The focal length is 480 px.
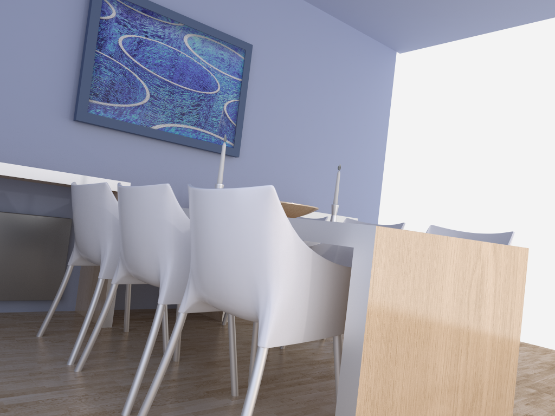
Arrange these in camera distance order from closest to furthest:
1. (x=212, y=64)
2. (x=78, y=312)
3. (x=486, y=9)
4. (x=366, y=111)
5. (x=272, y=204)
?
(x=272, y=204) < (x=78, y=312) < (x=212, y=64) < (x=486, y=9) < (x=366, y=111)

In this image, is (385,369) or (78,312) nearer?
(385,369)

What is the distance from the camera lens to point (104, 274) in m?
2.14

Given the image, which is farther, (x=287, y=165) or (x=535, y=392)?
(x=287, y=165)

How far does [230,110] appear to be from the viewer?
3698mm

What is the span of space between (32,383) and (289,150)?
287cm

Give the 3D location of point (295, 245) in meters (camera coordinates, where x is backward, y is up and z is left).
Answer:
(-1.32, -0.10, -0.05)

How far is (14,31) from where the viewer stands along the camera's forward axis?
9.12 ft

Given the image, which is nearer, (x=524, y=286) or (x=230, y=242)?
(x=230, y=242)

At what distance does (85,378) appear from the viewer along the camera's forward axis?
1896 millimetres

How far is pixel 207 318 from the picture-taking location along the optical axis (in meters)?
3.33

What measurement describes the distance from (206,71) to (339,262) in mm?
1728

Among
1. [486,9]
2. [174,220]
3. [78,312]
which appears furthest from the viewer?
[486,9]

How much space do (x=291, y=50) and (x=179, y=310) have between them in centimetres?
312

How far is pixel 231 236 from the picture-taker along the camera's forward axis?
1333mm

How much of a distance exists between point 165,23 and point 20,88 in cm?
106

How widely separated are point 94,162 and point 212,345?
1425 millimetres

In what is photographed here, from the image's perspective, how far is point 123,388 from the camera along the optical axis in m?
1.85

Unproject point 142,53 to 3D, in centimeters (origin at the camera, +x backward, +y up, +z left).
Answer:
(-322, 104, 90)

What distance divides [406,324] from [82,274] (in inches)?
91.0

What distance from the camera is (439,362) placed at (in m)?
1.54

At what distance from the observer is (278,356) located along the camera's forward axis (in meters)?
2.57

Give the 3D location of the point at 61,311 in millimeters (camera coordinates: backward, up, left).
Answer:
(-3006, -649, 1351)
